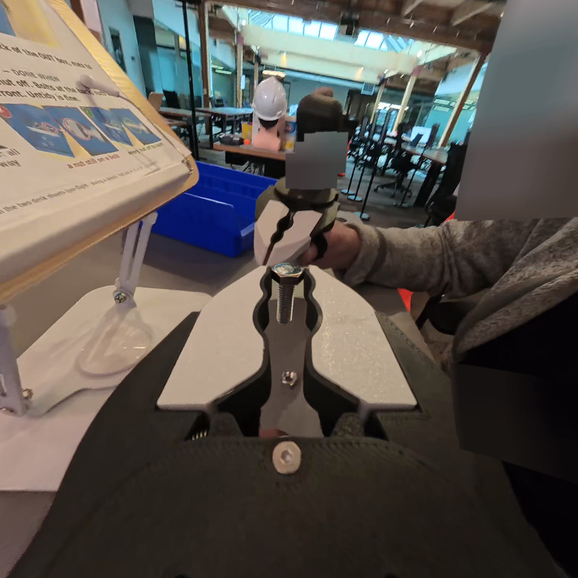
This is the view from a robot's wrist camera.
Query: Depth of the loose nut at (289,377) from the viewer?
[A] 10.4 in [B] 5.4 in
Result: [A] 10.4 in
Query: Depth of the spot at pixel (5,45) from the viewer?
[A] 6.1 in [B] 3.6 in [C] 10.3 in [D] 2.1 in
Result: [A] 6.1 in
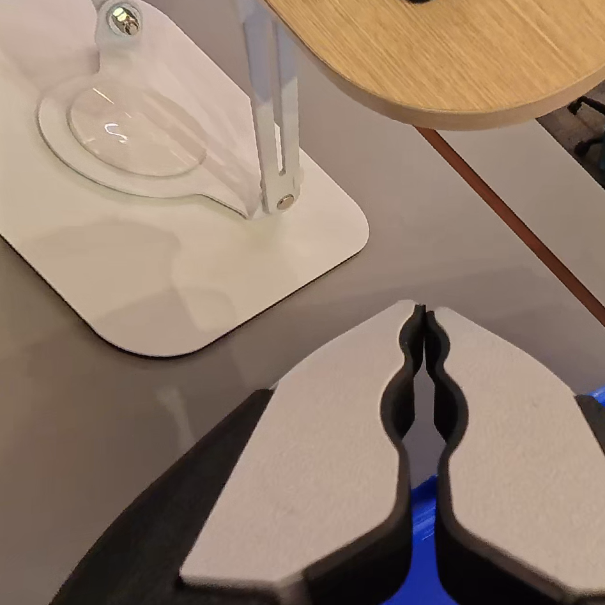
Query: Depth of the spot at pixel (128,484) from the viewer?
[A] 4.6 in [B] 14.4 in [C] 2.6 in [D] 8.1 in
Result: [D] 8.1 in
Query: Depth of the spot at pixel (46,602) from the viewer?
[A] 7.1 in [B] 14.9 in [C] 3.4 in
Result: [A] 7.1 in
